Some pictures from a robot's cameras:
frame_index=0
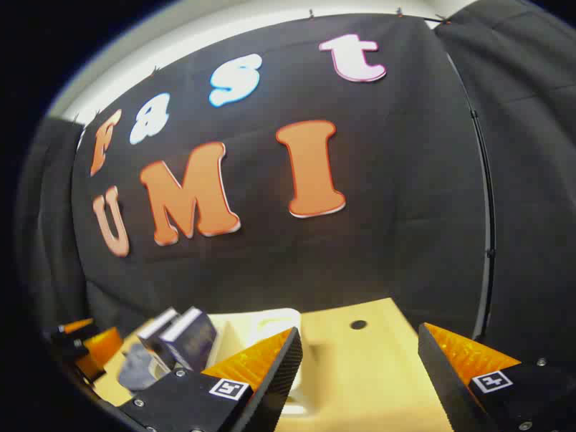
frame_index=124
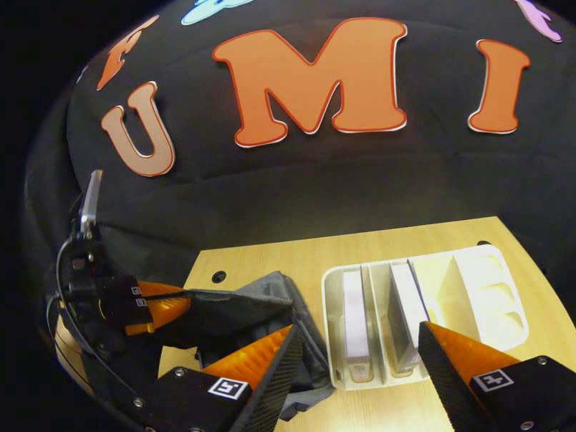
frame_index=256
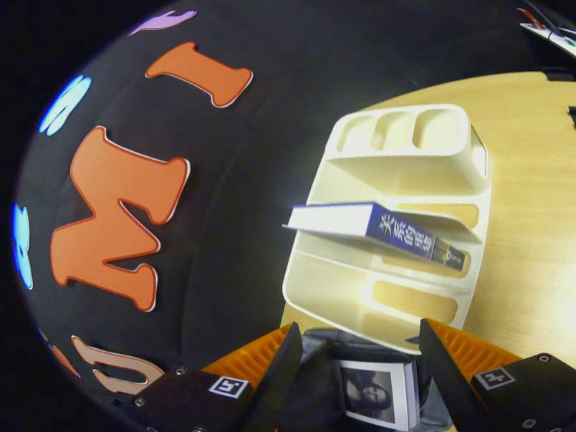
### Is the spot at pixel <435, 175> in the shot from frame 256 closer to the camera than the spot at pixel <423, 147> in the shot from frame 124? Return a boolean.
True

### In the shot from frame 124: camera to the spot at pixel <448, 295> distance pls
36.9 centimetres.

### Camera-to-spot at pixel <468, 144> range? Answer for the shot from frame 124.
41.0 centimetres.

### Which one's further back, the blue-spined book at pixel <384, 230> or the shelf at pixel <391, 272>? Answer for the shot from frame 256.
The shelf.

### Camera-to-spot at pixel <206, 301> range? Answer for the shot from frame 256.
53.7 centimetres.

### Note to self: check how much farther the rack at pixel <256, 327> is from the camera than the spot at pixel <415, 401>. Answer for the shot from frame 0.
20.0 centimetres.

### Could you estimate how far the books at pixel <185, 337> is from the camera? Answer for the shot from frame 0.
37.7 centimetres.

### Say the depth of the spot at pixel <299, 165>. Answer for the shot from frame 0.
64.9 centimetres.

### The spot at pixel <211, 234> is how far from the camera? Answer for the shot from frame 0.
72.7 centimetres.

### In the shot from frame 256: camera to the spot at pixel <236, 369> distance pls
8.4 centimetres.

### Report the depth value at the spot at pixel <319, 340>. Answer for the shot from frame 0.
56.2 centimetres.

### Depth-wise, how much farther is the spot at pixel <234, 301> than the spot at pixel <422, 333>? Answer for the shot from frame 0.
67.9 centimetres.

